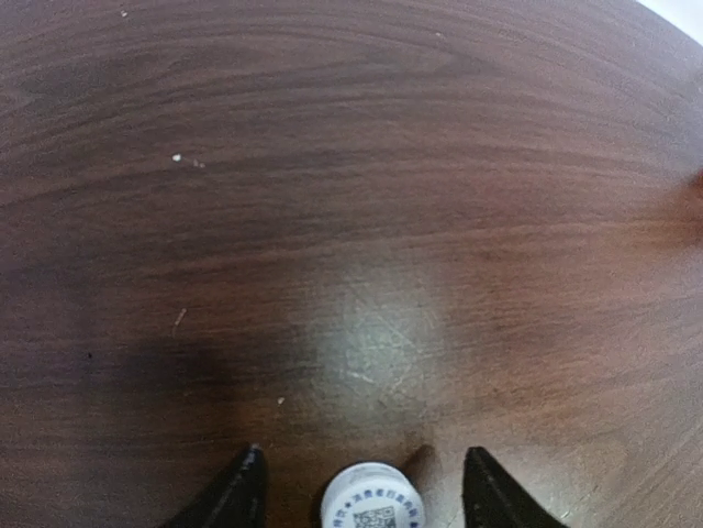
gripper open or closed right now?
Open
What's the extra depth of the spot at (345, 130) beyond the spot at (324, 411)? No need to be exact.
About 3 cm
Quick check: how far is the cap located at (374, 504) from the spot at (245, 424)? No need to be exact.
About 4 cm
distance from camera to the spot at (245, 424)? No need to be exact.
About 10 cm
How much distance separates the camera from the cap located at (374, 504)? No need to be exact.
About 9 cm
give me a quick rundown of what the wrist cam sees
A dark brown wood-grain surface fills most of the view, with a few scratches, pale specks and a patch of reflected light. At the bottom edge, a round white cap with printed characters and a QR-style code sits between two dark gripper fingers.
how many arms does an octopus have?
An octopus has eight arms.
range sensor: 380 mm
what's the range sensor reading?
380 mm
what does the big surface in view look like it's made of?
It looks like wood or a wood-grain laminate with a glossy finish.
